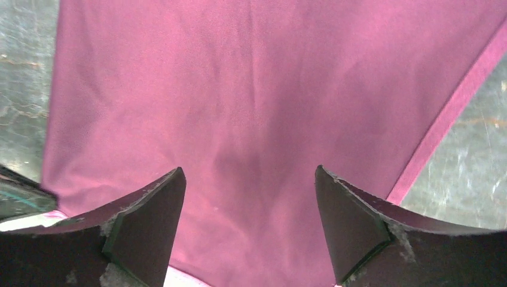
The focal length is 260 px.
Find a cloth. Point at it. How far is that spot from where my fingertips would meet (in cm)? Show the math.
Where the fingertips would meet: pixel (249, 173), depth ~ 15.0 cm
Cloth: pixel (245, 92), depth ~ 16.8 cm
Ahead = object depth - fingertip depth = 16.8 - 15.0 = 1.8 cm
Right of the fingertips ~ -0.3 cm
Down from the fingertips ~ -5.0 cm
Total distance = sqrt(ahead**2 + right**2 + down**2) = sqrt(1.8**2 + (-0.3)**2 + (-5.0)**2) = 5.3 cm
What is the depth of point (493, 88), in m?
0.145
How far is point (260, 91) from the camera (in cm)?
16.6
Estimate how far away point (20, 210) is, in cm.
19.0
